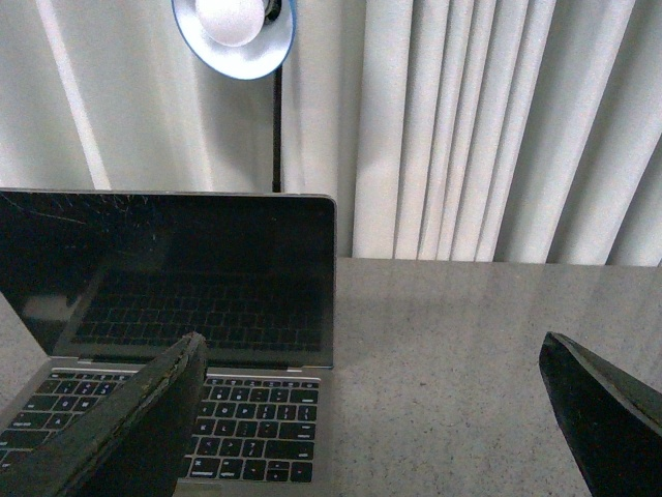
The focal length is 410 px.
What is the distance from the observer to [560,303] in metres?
0.54

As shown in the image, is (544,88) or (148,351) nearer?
(148,351)

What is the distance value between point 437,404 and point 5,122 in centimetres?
64.1

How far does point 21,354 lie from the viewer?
454 millimetres

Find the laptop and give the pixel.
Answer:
(176,312)

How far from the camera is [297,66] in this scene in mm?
484

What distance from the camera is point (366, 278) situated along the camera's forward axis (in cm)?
58.5

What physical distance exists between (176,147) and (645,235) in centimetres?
70.1

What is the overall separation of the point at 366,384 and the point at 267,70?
1.065 feet

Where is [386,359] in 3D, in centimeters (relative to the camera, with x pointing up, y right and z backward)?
(-11.6, 6.0, -45.0)

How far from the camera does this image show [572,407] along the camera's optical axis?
0.09 meters

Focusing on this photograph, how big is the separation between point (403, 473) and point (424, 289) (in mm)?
271

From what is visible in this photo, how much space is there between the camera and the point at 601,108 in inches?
21.14

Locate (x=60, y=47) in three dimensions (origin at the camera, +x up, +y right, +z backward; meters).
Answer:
(0.240, -0.315, -0.473)

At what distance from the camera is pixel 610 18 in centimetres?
44.5

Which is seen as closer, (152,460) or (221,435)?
(152,460)

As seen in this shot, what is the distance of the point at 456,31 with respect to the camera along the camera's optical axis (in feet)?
1.49

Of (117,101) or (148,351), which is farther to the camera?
(117,101)
